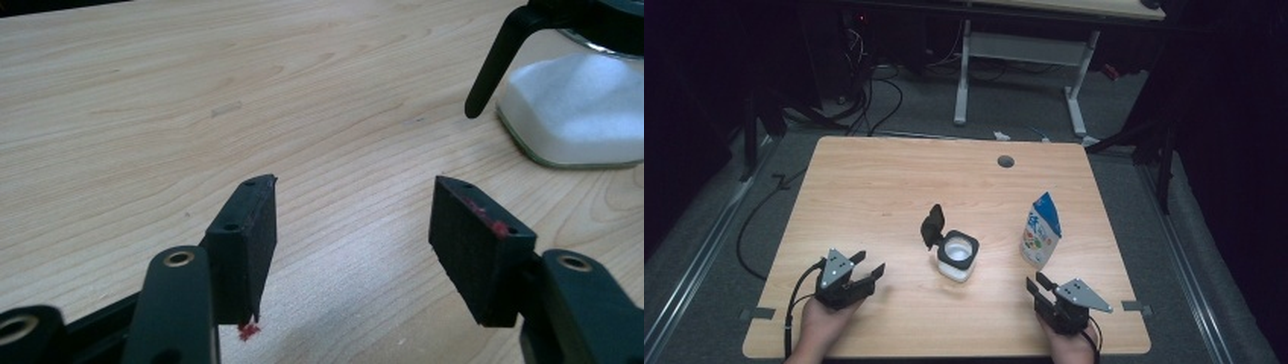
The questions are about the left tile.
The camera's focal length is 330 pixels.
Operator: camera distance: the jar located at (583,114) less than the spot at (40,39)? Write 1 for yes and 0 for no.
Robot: 1
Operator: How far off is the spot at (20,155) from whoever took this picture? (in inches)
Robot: Seen from the camera, the spot at (20,155) lies at a depth of 7.4 inches.
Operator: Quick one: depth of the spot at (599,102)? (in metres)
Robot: The spot at (599,102) is at a depth of 0.175 metres.
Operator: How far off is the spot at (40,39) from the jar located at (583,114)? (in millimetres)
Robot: A straight line from the jar located at (583,114) to the spot at (40,39) would be 430 millimetres long.
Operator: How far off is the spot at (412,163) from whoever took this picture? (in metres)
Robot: The range from the camera to the spot at (412,163) is 0.189 metres.
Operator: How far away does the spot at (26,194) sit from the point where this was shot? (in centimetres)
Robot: The z-distance from the camera to the spot at (26,194) is 16.8 centimetres.
